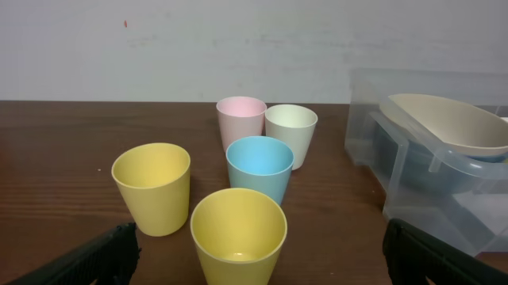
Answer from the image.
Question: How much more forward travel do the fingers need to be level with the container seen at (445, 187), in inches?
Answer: 4.9

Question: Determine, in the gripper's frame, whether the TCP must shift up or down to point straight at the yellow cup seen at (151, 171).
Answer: down

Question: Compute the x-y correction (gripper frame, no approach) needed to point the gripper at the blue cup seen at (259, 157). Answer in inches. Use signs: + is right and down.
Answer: [0.2, 3.4]

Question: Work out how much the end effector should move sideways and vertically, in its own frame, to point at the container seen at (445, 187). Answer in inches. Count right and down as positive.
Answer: [6.9, 2.7]

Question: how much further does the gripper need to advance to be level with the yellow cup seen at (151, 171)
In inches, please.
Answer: 7.0

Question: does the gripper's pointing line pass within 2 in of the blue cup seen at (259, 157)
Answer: no

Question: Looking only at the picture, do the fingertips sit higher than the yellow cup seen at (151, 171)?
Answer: no

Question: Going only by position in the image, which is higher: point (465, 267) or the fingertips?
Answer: the fingertips

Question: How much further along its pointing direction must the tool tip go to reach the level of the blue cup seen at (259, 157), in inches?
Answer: 8.3

